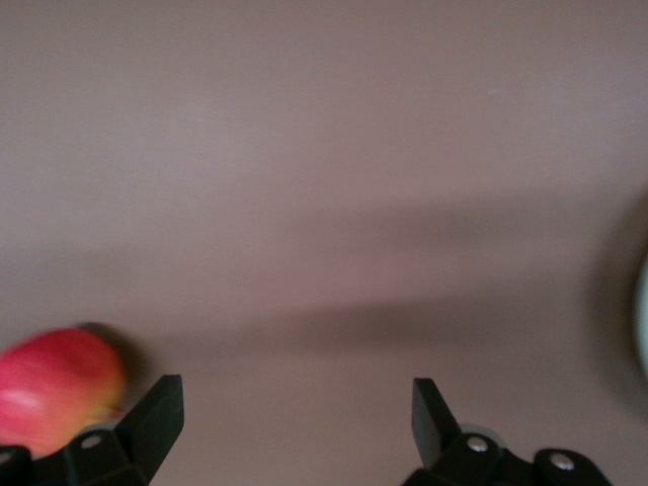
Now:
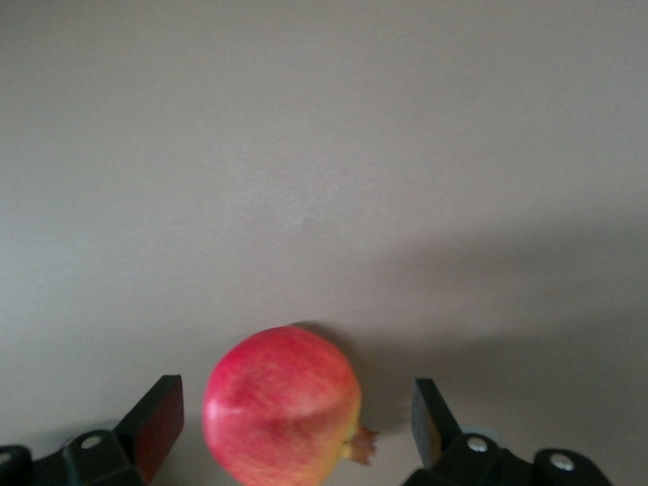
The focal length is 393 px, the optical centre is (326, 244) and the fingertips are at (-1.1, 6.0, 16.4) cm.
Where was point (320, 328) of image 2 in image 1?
[104, 328]
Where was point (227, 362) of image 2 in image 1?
[6, 360]
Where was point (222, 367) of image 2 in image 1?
[4, 362]
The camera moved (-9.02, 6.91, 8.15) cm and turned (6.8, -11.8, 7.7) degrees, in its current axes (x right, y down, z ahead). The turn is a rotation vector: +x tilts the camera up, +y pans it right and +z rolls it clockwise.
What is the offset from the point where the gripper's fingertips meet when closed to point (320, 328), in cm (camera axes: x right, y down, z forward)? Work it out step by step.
In image 1: (104, 328)
Lens distortion: small
With the camera's turn undone = (104, 328) rotated by (-6.8, 11.8, -7.7) degrees = (210, 391)
Parallax in x = 210 − 320 = -110 px
Pixels from centre = 210 − 326 = -116 px
Depth = (focal length × move right − pixels from centre × move ahead) / parallax = (393 × (-9.02) − (-116) × 8.15) / (-110) = (-3544.86 − (-945.4)) / (-110) = -2599.46 / (-110) = 23.6 cm
Right of the camera = (x − centre x) × depth / focal length = (320 − 326) × 23.6 / 393 = -0.4 cm
Down from the camera = (y − centre y) × depth / focal length = (328 − 244) × 23.6 / 393 = 5.0 cm
Offset = (right, down, depth) − fingertips = (-0.4, 5.0, 23.6) − (-1.1, 6.0, 16.4) = (0.7, -1.0, 7.2) cm
Would the fingertips close on that exact spot? no
